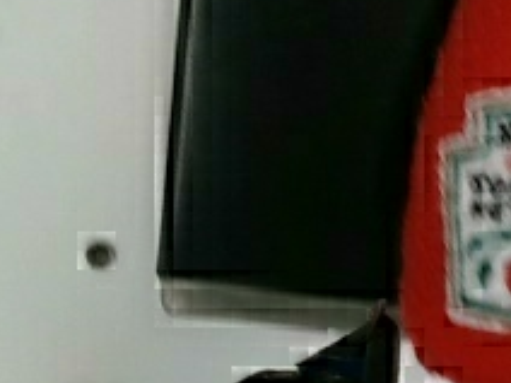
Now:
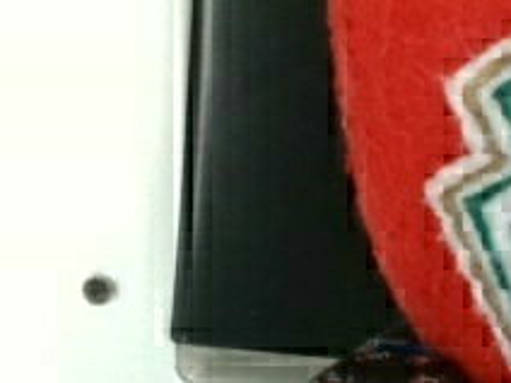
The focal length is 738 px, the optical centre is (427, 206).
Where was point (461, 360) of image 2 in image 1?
moved
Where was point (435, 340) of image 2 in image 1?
moved
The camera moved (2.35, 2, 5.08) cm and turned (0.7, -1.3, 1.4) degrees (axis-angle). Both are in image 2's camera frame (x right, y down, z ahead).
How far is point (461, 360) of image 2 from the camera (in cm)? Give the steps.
In image 1: it moved, so can't triangulate
Estimated depth ≈ 12.3 cm
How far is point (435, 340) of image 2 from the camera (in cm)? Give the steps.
In image 1: it moved, so can't triangulate
Estimated depth ≈ 12.5 cm
